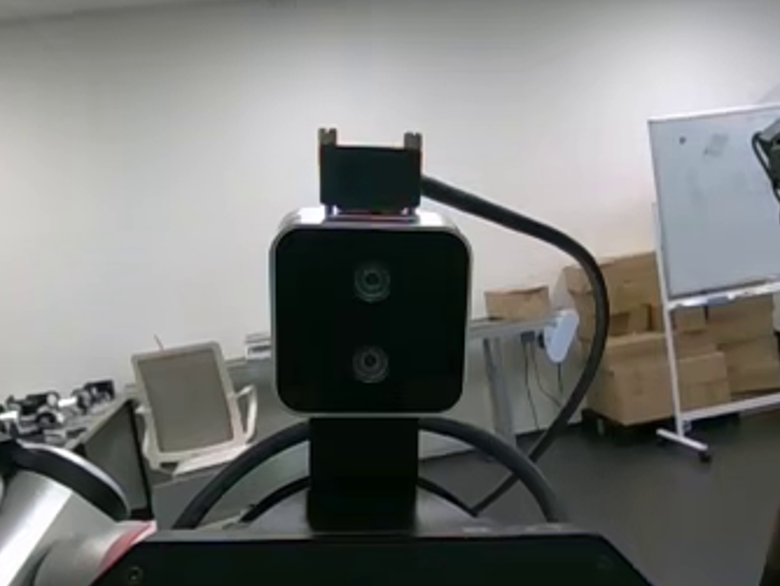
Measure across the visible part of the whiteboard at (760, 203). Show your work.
Actual size: about 85.5 cm
Edge pixels: (749, 109), (769, 278)
Apparent size = sqrt((769 - 749)^2 + (278 - 109)^2) = 170 px
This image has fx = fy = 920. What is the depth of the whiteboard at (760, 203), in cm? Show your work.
Depth = focal length * actual size / apparent size = 920 * 85.5 / 170 = 462.7 cm
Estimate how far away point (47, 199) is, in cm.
452.0
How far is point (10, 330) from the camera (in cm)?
448.5
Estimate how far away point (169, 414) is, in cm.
417.5
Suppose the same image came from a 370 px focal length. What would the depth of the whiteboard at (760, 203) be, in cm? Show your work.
Depth = focal length * actual size / apparent size = 370 * 85.5 / 170 = 186.1 cm
